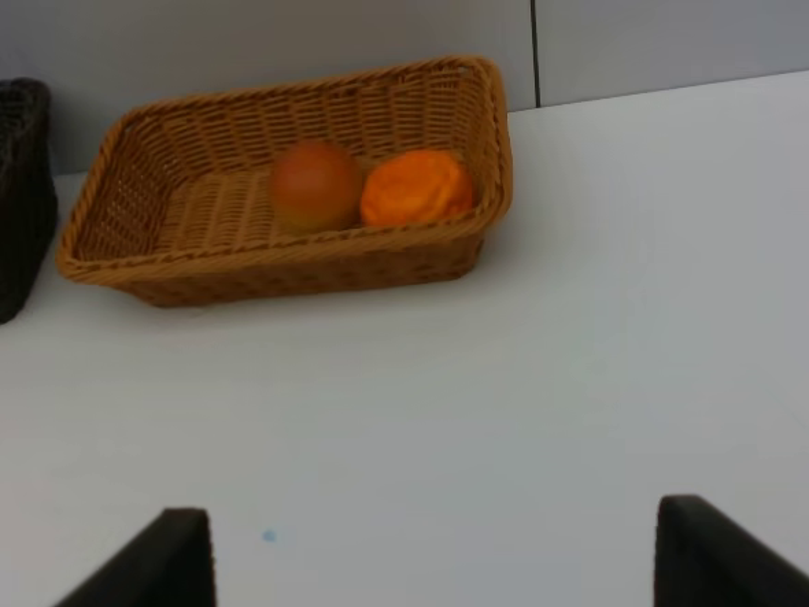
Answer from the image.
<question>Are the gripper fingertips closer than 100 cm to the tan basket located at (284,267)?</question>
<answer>yes</answer>
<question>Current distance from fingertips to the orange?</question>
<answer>about 41.4 cm</answer>
